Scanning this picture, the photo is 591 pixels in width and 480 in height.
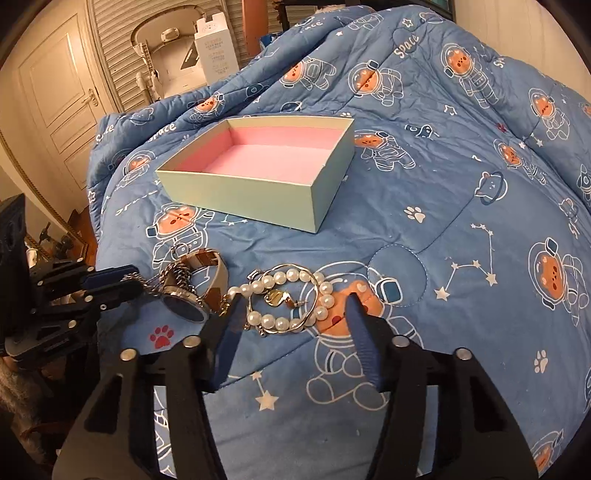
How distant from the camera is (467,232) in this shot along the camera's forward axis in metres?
0.172

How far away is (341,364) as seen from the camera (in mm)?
124

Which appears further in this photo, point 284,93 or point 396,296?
point 284,93

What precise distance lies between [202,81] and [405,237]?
142.4cm

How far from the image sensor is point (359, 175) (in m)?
0.241

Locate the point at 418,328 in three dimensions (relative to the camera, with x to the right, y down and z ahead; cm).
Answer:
(8.5, 6.2, 13.1)

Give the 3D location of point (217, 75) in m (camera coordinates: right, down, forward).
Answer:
(-0.251, -0.529, 0.570)

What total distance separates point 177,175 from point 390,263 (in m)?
0.224

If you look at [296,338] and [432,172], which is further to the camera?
[432,172]

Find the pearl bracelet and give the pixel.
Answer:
(291, 301)

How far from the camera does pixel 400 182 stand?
226 mm

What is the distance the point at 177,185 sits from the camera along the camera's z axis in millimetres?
227

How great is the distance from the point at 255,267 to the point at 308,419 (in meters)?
0.120

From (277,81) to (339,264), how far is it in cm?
41.6

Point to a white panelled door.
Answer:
[58,110]

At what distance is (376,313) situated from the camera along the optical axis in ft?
0.479

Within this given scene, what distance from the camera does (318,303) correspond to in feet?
0.515

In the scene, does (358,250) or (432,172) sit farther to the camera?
(432,172)

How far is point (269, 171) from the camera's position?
0.895 feet
